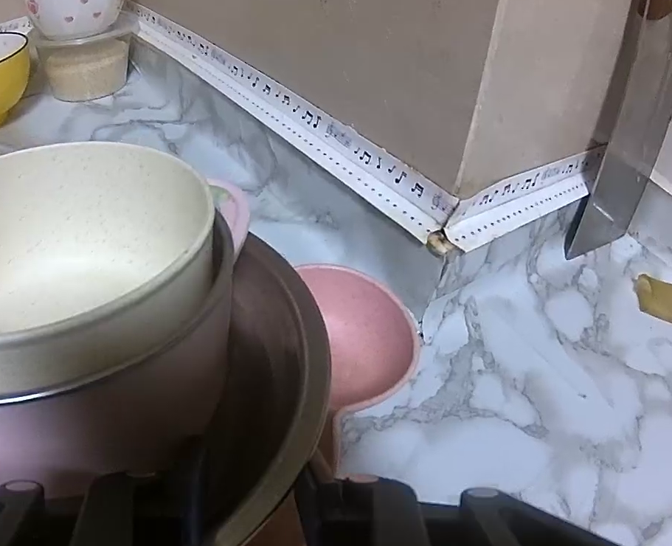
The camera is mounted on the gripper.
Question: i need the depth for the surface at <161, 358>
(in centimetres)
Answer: It's 11.6 cm away.

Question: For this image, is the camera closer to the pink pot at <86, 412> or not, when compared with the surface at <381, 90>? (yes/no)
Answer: Yes.

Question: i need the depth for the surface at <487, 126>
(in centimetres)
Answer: Close to 26.7 cm.

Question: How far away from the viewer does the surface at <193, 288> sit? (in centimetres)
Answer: About 12.7 cm.

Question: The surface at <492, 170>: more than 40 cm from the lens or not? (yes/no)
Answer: No.

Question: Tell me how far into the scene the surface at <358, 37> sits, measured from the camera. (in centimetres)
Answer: 29.5 cm.

